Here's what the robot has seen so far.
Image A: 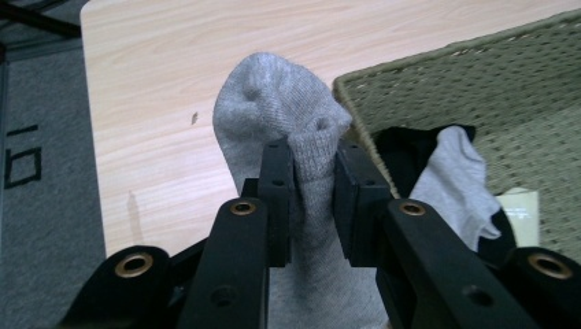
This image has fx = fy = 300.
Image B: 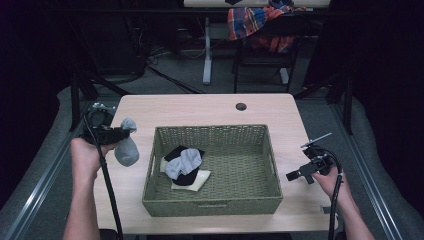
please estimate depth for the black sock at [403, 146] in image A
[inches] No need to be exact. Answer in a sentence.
The camera is 12 inches from the black sock at [403, 146] in image A.
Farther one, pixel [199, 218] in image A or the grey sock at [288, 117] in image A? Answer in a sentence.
Pixel [199, 218] in image A is farther.
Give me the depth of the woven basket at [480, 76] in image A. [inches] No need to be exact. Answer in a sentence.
Its depth is about 11 inches.
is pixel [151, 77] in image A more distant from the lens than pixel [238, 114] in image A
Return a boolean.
true
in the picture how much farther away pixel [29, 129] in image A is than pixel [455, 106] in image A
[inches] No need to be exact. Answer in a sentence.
Pixel [29, 129] in image A sits 28 inches further back.
